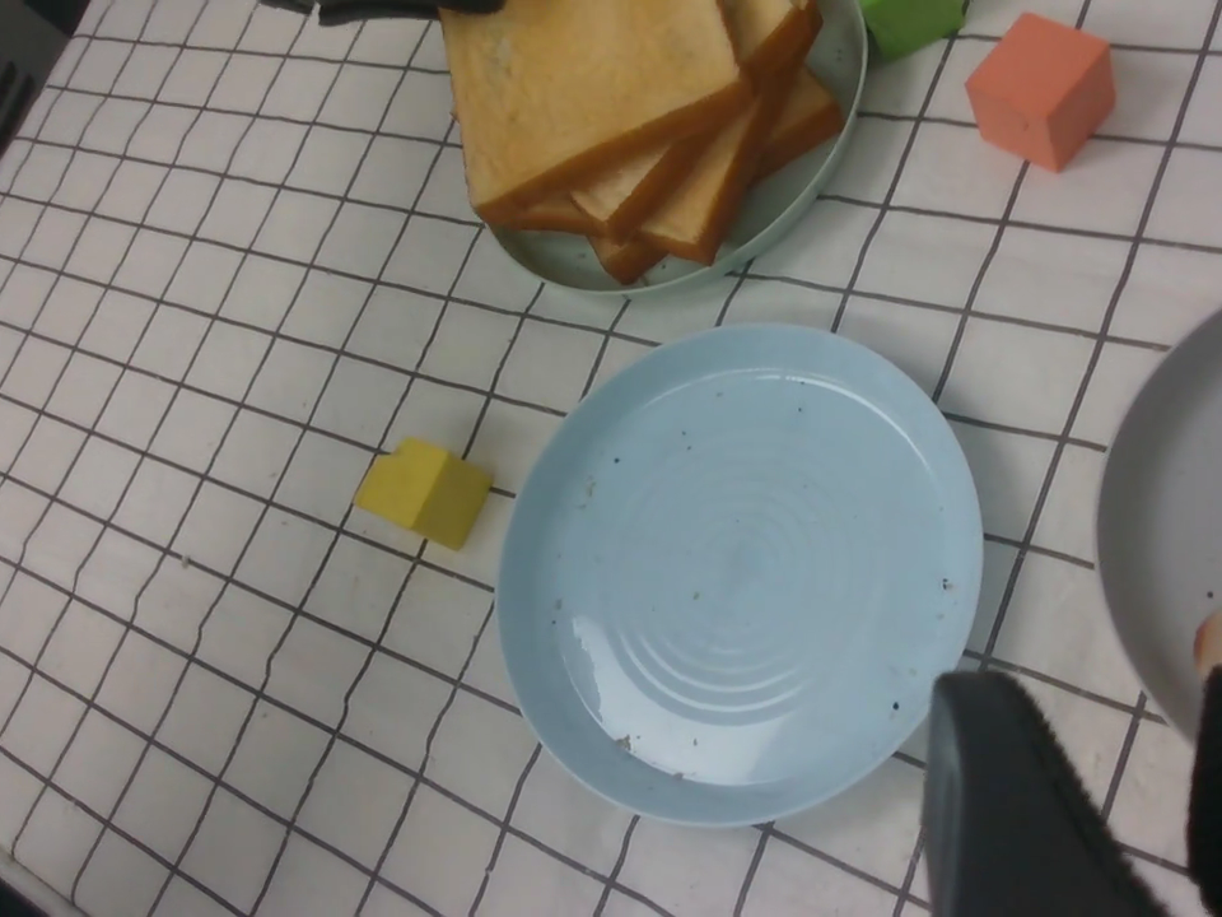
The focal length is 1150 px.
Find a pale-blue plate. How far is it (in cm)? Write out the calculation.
Pixel: (744, 545)
Endpoints: (610, 799), (868, 351)
Size in the image = sqrt((868 - 610)^2 + (799 - 351)^2) = 517 px
Actual size: about 18.5 cm
Distance from the camera = focal length * actual size / size in the image = 1150 * 18.5 / 517 = 41.2 cm
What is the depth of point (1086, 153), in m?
0.430
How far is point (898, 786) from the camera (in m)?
0.378
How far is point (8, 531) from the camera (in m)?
0.628
